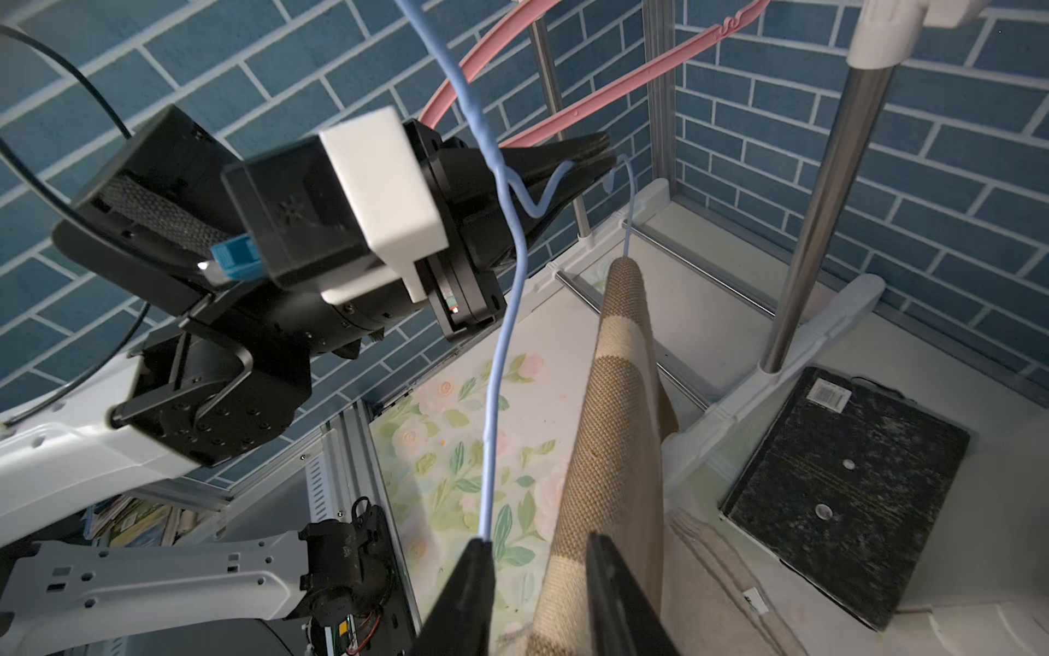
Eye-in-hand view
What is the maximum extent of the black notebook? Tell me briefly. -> It's 22.5 centimeters long.
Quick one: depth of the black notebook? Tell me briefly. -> Looks like 39.6 centimeters.
